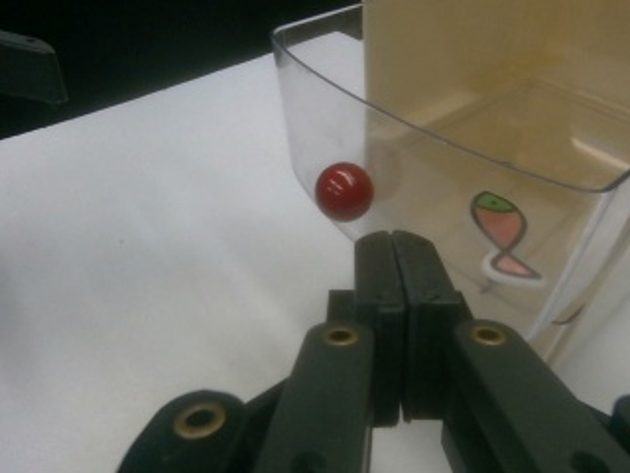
How much distance separates the camera from pixel <52, 318>?
a: 0.276 meters b: 0.171 meters
a
Work out how far pixel <54, 324> is from pixel <52, 318>.
0.005 meters
Pick the farther one: pixel <591, 46> or pixel <564, 345>.
a: pixel <564, 345> b: pixel <591, 46>
b
Work out how far pixel <367, 245> is from pixel <280, 290>.
a: 0.103 meters b: 0.178 meters c: 0.060 meters
b
Give me the range from the camera to pixel <54, 324>.
a: 0.973 meters b: 0.273 meters c: 0.515 meters d: 0.144 meters
b
how far is pixel <591, 46> from pixel <569, 332> in real life
a: 0.123 meters b: 0.186 meters
b
